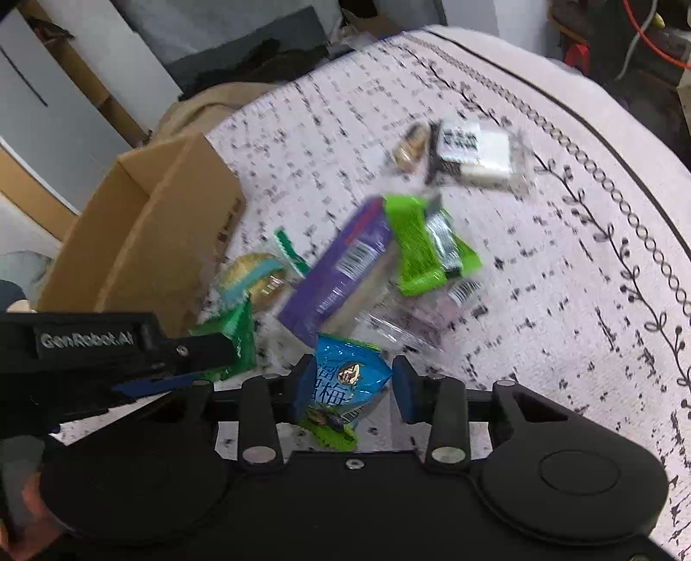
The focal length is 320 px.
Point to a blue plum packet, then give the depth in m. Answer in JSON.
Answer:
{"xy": [345, 383], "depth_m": 0.139}

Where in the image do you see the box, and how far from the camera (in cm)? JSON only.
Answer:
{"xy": [142, 241], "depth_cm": 18.9}

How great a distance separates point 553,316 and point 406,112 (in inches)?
9.19

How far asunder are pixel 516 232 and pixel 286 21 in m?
1.873

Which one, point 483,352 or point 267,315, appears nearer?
point 483,352

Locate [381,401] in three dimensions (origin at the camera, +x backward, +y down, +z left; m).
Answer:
(-0.175, 0.068, -0.015)

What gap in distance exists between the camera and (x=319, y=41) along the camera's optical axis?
4.651ft

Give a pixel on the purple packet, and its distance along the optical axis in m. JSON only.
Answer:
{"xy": [341, 267], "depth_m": 0.194}

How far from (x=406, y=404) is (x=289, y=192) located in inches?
9.52

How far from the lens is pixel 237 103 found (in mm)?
694

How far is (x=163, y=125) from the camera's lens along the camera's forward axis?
0.798 metres

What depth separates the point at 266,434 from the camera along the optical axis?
63mm

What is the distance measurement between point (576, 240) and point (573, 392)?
0.099m

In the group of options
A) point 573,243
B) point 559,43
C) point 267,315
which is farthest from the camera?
point 559,43

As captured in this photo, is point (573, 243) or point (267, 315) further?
point (267, 315)

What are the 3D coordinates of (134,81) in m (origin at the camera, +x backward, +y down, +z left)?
(-1.145, -1.070, 1.167)

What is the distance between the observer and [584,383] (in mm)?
137

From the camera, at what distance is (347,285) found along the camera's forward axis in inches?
7.37

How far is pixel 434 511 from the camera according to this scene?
0.042 meters

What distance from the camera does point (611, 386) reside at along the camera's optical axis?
12.9 centimetres
